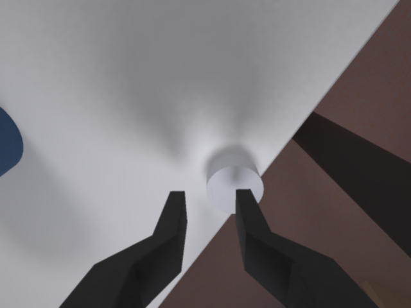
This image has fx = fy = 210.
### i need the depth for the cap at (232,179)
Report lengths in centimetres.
12.9 centimetres

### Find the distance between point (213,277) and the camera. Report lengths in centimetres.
136.8 centimetres

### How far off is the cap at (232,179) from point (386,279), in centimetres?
182.2 centimetres

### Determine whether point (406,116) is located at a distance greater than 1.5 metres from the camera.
no

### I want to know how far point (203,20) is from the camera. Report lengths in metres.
0.110 metres

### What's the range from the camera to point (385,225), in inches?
10.2 inches

